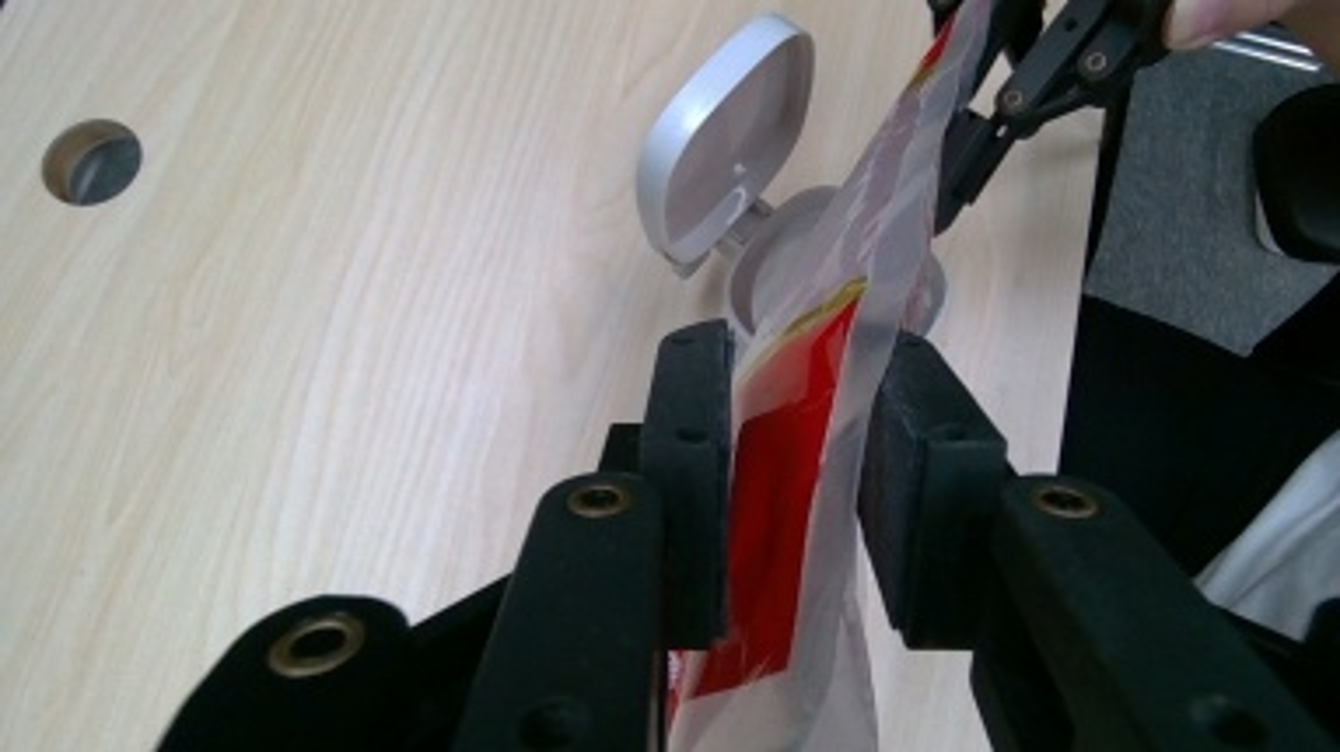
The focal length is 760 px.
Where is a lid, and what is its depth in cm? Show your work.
Location: (722, 134)
Edges: (647, 229), (806, 39)
Size in the image = sqrt((806 - 647)^2 + (229 - 39)^2) = 248 px
Real size: about 7.5 cm
Distance = focal length * real size / size in the image = 760 * 7.5 / 248 = 23.0 cm
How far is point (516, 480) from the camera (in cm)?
35.7
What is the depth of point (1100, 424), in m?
0.456
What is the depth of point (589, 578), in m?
0.065
